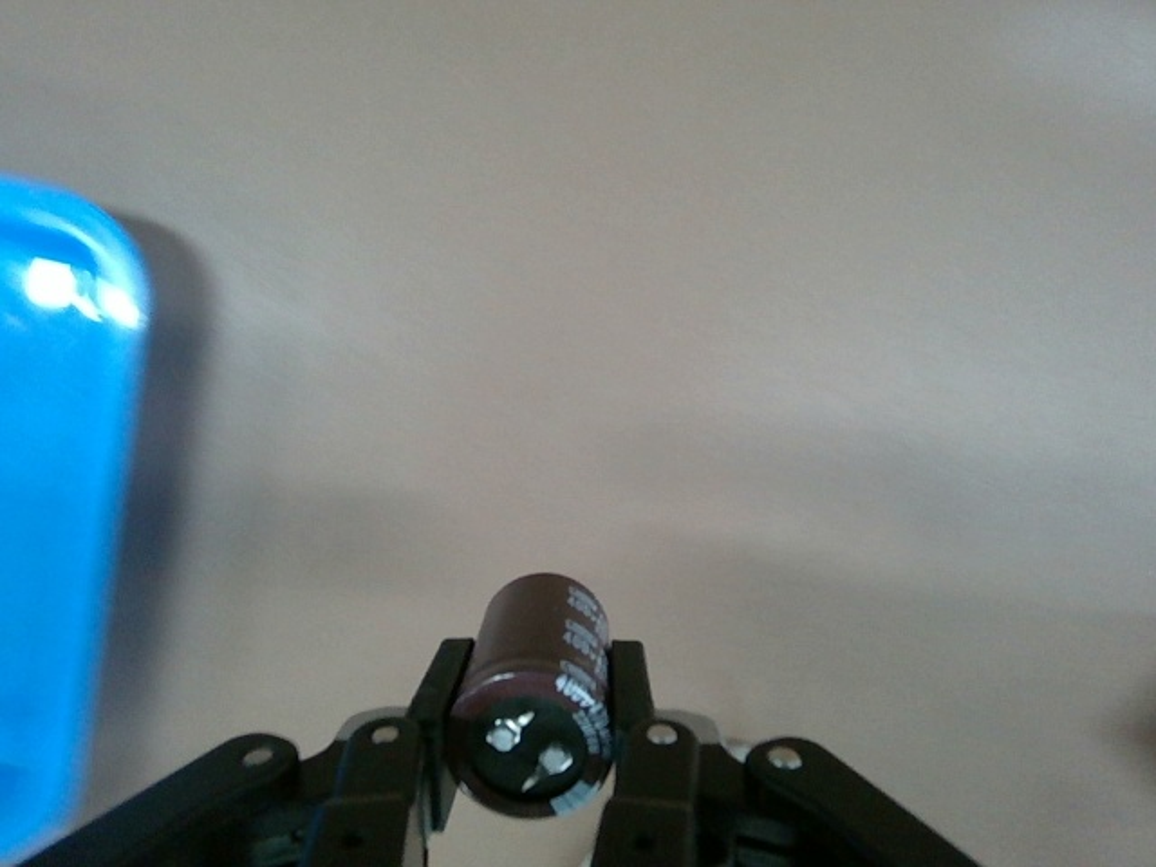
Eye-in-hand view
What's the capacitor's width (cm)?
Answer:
2.6
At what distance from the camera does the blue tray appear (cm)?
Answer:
28.1
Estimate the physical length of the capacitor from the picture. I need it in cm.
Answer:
4.9
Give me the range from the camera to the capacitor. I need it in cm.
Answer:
11.9
